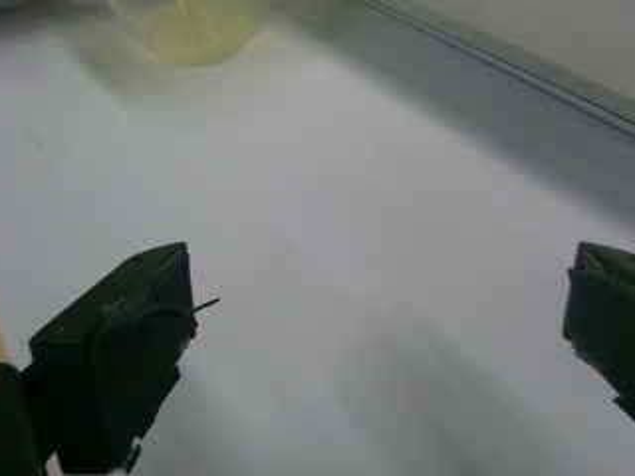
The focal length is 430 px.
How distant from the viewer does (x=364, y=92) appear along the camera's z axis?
0.215 meters

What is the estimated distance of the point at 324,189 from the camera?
0.602 ft

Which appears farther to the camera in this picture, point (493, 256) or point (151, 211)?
point (151, 211)

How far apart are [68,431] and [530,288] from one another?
0.455 feet

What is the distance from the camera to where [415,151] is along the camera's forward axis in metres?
0.189

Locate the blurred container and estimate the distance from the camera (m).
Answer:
(189,26), 0.269 m

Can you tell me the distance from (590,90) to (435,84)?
2.70 inches

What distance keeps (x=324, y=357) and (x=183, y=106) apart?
15.4cm

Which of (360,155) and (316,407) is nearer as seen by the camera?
(316,407)

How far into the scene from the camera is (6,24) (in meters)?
0.295

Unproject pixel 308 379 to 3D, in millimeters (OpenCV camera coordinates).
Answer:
(-3, 46, 140)

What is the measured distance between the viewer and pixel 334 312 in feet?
0.499

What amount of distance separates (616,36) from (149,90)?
233 millimetres

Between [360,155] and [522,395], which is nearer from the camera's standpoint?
[522,395]

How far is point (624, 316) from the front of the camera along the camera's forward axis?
7.4 centimetres

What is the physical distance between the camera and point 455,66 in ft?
0.712

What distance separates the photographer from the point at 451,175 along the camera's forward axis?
17.9 centimetres

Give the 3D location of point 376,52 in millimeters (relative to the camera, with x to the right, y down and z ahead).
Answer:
(32, -101, 232)
